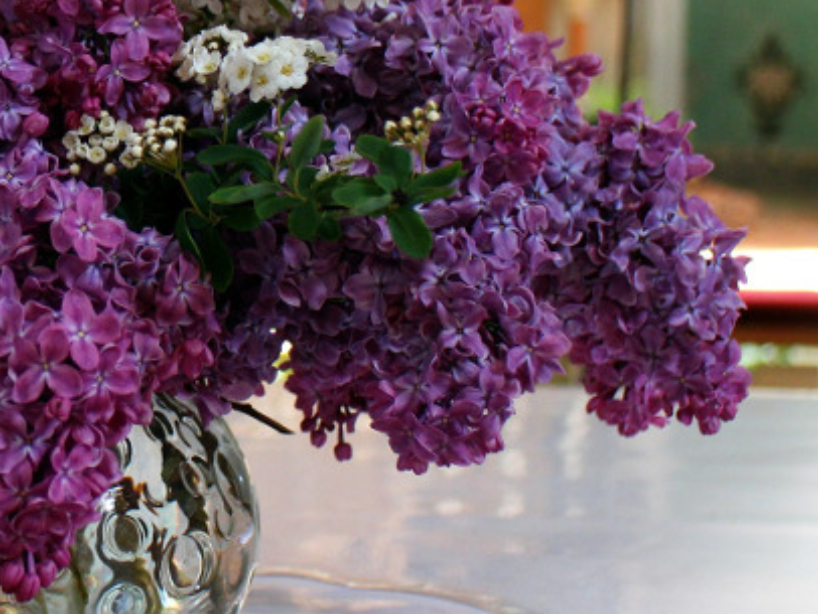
Estimate the distance between the camera and the point at (99, 264).
35.5 inches

Distance, the green foliage sprig @ (279, 188) to the point at (99, 264)?
2.5 inches

Is the green foliage sprig @ (279, 188) in excess of 30 inches from the lens? True or false?
True

Give me the depth of the point at (500, 373).
36.4 inches

Work out how far the point at (129, 528) is from the point at (565, 226).
7.5 inches

